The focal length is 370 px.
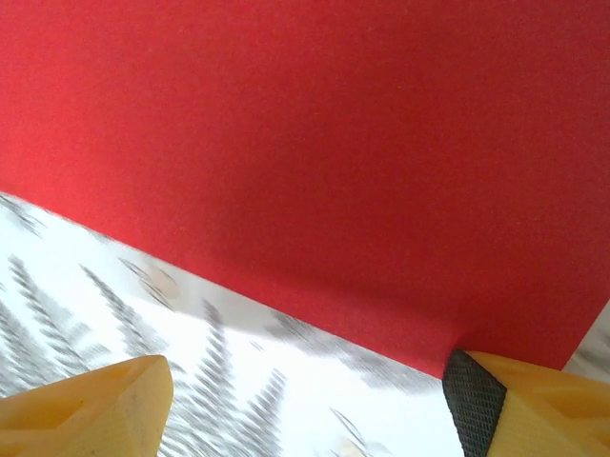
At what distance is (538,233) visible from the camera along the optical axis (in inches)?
3.13

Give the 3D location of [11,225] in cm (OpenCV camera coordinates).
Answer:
(-9.6, -0.1, 11.9)

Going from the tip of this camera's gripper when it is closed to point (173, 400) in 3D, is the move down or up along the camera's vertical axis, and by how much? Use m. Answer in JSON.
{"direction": "down", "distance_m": 0.021}

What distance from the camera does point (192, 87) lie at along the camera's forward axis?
3.57 inches

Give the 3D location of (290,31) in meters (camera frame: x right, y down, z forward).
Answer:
(-0.004, -0.043, 0.082)

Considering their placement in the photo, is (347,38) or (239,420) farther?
(239,420)

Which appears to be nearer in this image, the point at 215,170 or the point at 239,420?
the point at 215,170

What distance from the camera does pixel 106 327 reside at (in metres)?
0.120

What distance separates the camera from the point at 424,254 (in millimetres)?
87

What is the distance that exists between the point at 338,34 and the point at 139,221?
7.2cm

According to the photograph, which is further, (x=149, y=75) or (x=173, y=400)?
(x=173, y=400)

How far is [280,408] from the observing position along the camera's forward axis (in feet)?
0.361

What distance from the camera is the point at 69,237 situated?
0.114 metres

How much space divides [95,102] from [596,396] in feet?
0.429

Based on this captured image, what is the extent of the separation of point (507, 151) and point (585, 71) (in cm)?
1.9

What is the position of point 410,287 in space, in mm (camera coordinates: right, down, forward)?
(25, 14, 90)

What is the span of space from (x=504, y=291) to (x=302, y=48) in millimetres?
71

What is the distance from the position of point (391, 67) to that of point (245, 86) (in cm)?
3.4

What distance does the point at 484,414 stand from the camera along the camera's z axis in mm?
76

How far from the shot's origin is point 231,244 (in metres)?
0.099

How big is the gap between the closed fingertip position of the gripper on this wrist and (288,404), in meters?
0.024

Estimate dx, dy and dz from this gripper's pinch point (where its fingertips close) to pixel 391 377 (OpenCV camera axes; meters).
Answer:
(0.021, 0.004, 0.004)

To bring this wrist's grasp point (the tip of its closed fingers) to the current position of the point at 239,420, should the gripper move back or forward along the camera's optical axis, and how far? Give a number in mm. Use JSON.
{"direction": "forward", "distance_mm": 22}

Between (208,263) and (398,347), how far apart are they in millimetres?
55

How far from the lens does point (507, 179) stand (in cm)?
7.9
